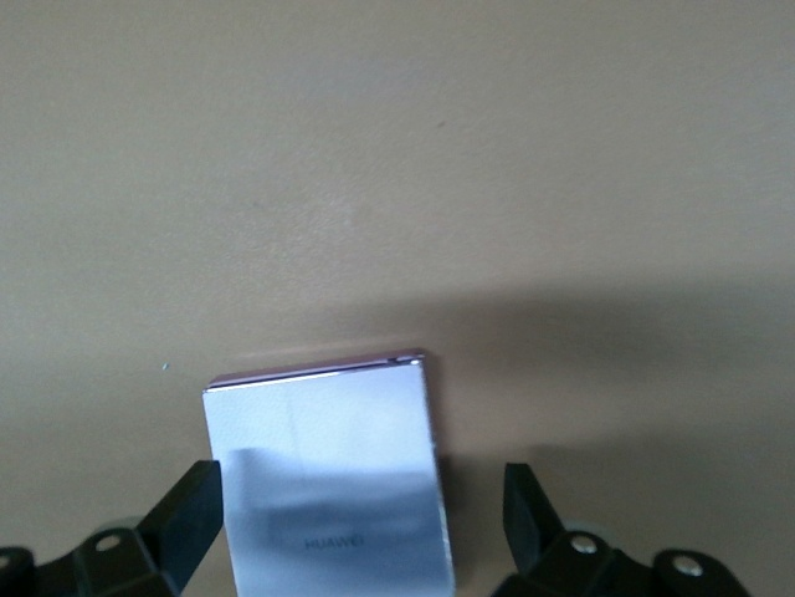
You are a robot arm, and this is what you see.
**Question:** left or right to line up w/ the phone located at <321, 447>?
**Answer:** Left

